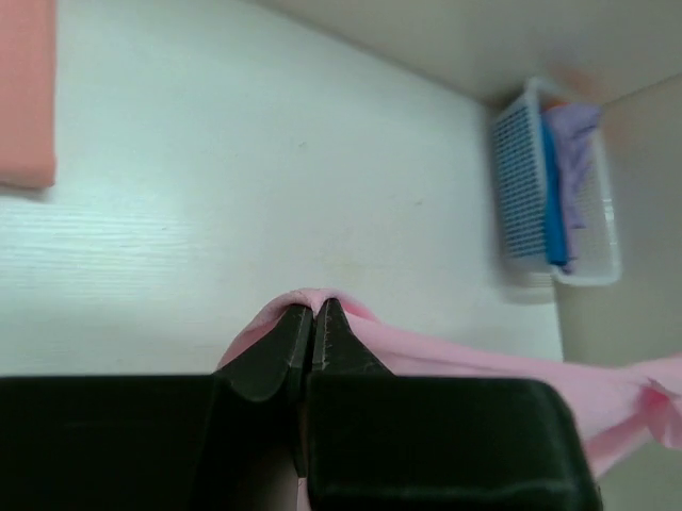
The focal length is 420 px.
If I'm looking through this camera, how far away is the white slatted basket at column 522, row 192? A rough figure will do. 70 cm
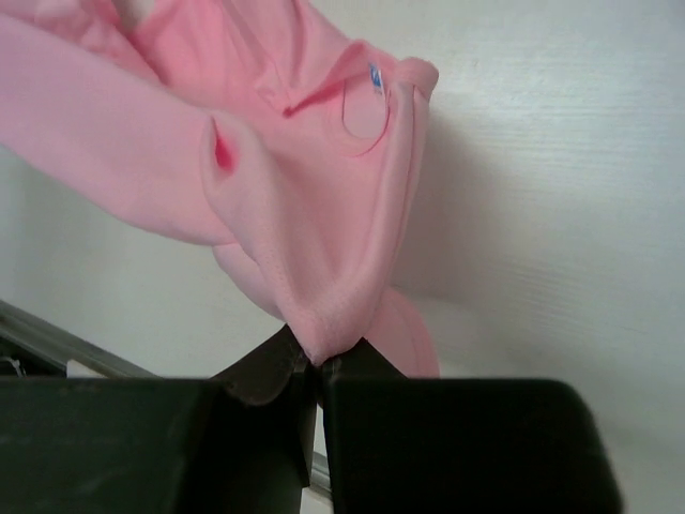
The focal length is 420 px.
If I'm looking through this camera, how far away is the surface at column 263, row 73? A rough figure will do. 36 cm
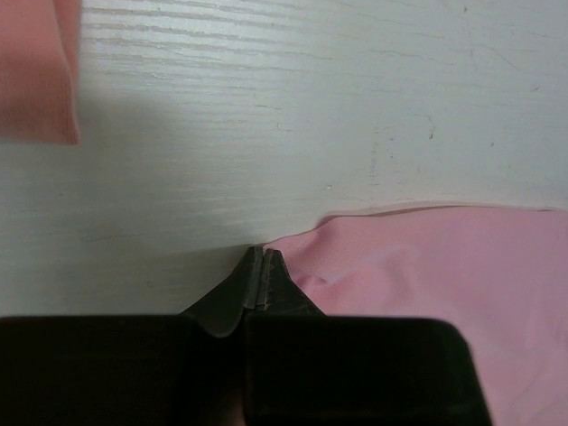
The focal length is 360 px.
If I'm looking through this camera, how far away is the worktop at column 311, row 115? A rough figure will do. 14 cm
